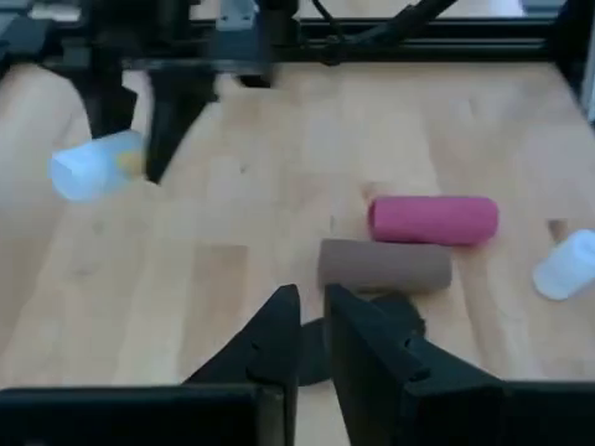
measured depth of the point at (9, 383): 0.29 metres
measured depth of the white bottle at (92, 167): 0.23 metres
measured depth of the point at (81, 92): 0.26 metres
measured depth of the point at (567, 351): 0.32 metres
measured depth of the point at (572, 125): 0.47 metres
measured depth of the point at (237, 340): 0.07 metres
